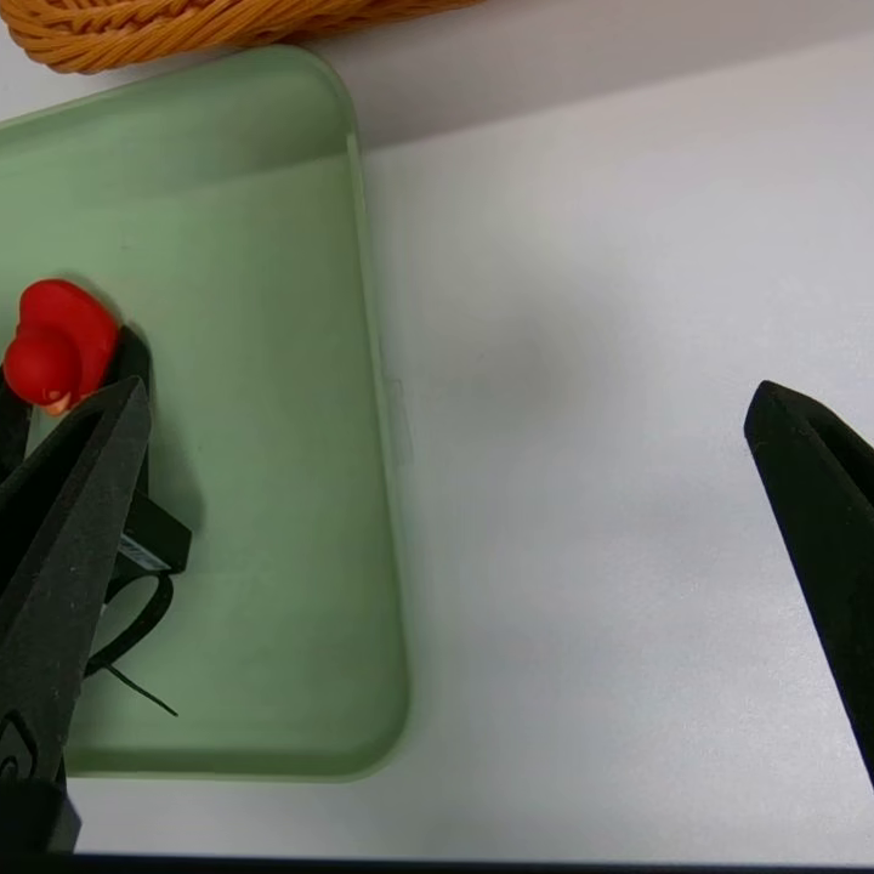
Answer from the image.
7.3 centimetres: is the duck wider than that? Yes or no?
no
